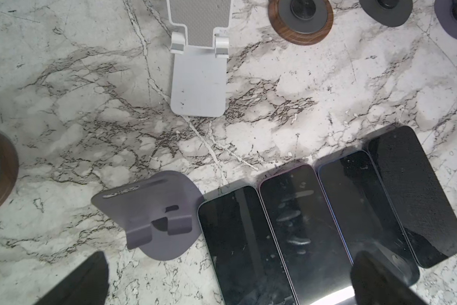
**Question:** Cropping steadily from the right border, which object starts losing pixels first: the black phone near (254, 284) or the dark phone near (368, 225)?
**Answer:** The dark phone

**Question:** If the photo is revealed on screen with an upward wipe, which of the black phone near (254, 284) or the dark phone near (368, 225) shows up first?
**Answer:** The black phone

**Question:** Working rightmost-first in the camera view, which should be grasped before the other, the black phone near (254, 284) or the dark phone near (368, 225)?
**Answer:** The dark phone

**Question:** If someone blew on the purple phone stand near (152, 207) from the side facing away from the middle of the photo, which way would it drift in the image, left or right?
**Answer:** Right

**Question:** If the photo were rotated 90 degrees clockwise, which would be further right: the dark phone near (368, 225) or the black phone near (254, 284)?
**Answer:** The dark phone

